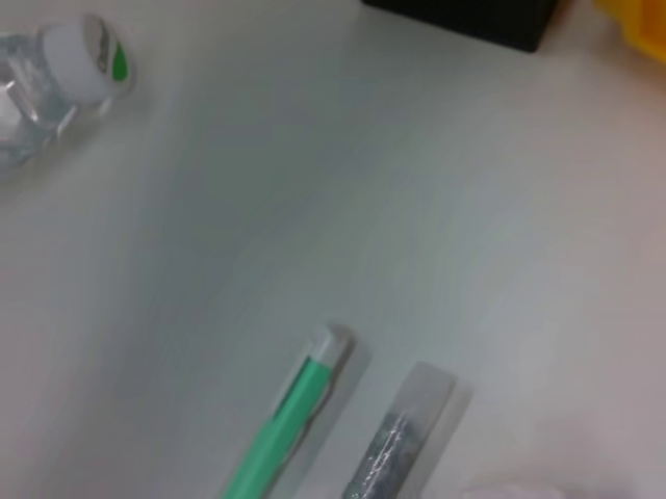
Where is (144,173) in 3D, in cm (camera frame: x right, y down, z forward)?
(-8.3, -3.3, 26.8)

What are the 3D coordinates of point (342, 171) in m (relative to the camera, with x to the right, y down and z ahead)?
(0.001, -0.031, 0.240)

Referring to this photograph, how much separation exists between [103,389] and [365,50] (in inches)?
6.68

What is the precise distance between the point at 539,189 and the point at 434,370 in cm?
7.2

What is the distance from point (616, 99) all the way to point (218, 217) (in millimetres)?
152

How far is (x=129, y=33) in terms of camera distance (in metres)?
0.28

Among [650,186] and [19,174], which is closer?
[650,186]

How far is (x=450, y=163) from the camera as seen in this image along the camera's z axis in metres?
0.23

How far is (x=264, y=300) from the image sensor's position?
0.24 meters

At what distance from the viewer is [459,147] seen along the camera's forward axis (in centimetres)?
22.8

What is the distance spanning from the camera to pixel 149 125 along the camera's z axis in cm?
27.2

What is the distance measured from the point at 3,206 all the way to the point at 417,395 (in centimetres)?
20.4

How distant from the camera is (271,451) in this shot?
8.43 inches

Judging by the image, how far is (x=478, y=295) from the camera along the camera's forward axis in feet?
0.71

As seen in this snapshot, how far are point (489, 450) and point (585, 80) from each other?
0.13 m

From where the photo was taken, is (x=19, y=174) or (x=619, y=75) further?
(x=19, y=174)

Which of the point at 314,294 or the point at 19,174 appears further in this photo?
the point at 19,174

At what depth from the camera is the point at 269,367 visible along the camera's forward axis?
0.23 m

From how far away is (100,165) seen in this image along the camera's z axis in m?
0.28

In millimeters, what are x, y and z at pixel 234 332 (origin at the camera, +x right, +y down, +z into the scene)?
(-40, 31, 241)

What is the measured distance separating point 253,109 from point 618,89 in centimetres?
13.6
